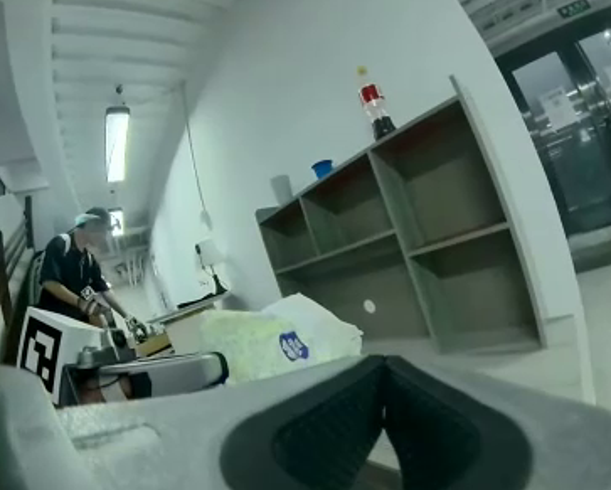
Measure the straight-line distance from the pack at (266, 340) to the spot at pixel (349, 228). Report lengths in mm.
686 millimeters

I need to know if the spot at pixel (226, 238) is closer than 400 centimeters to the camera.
Yes

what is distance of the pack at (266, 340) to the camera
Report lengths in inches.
8.5 inches

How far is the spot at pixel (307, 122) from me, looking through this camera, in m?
0.919 meters

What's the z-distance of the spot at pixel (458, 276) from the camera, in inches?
23.1 inches

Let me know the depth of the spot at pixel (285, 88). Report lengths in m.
0.987 meters

